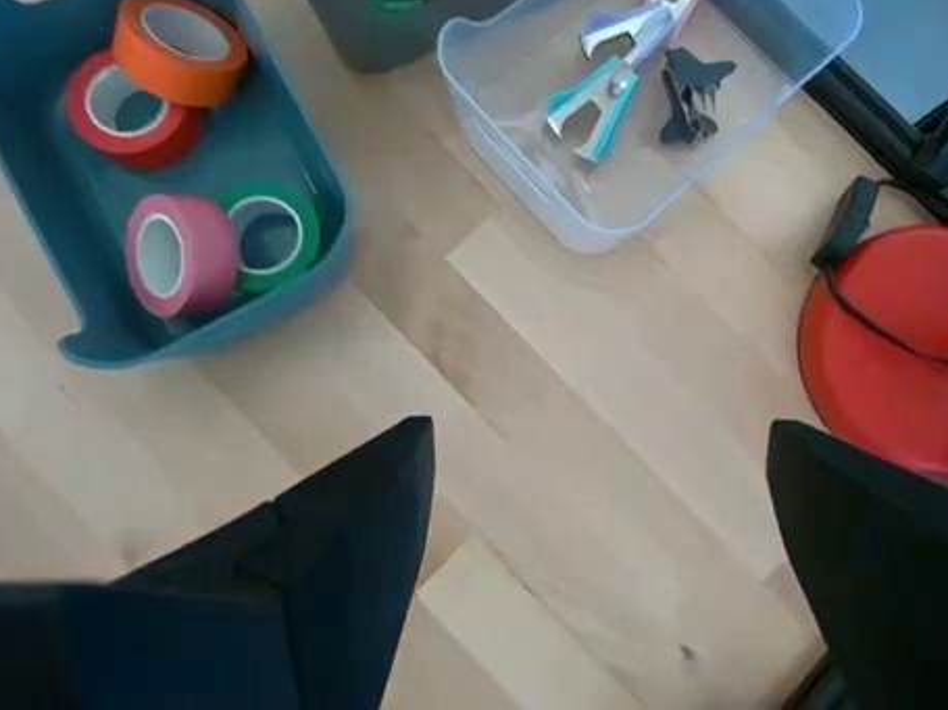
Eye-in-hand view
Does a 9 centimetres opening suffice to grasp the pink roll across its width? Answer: Yes
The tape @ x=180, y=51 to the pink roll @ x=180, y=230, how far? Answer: 10.6 centimetres
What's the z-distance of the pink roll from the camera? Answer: 33.1 centimetres
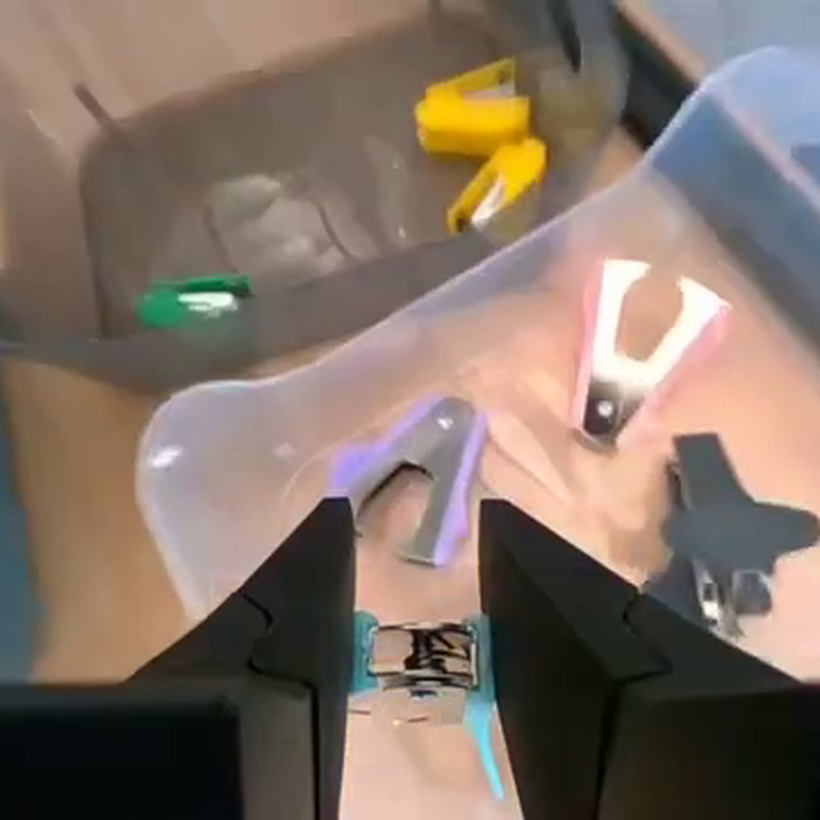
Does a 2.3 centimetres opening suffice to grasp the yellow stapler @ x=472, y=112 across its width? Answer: No
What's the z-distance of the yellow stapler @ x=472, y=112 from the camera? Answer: 26.0 centimetres
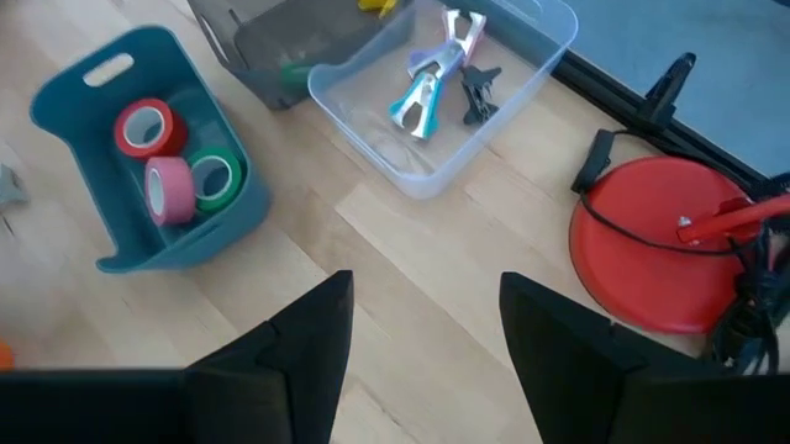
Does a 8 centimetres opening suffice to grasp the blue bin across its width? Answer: No
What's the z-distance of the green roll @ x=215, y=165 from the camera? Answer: 39.1 centimetres
